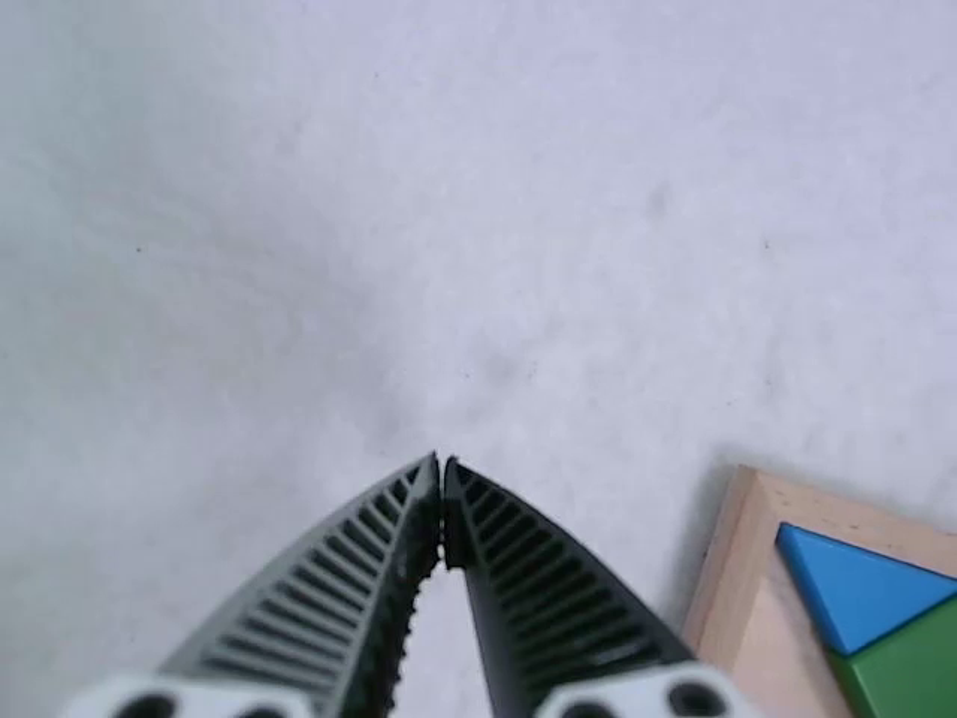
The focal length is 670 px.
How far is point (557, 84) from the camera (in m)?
0.16
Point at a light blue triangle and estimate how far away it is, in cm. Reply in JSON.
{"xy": [862, 594], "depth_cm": 15.2}
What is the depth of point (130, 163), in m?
0.15
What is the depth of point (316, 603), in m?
0.09
